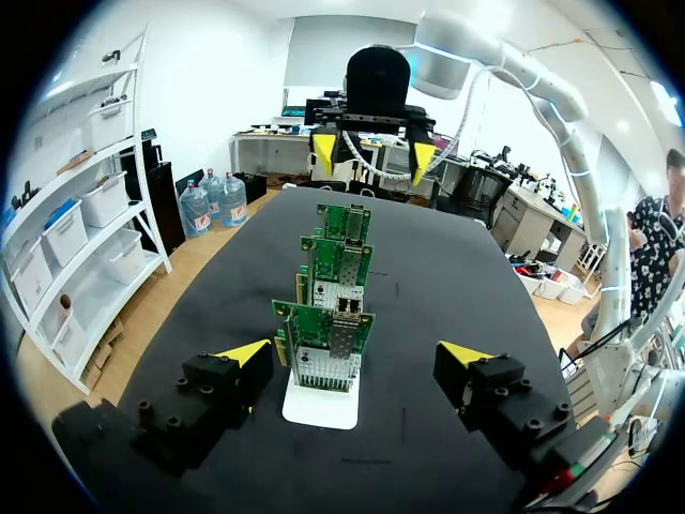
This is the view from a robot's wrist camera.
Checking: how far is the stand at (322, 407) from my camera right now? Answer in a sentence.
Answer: The camera depth at the stand at (322, 407) is 20.6 cm.
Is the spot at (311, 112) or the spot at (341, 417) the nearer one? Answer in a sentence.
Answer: Looking at the spot at (311, 112) and the spot at (341, 417), the camera sits closer to the spot at (341, 417).
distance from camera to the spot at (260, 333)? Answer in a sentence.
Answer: The spot at (260, 333) is at a depth of 27.4 cm.
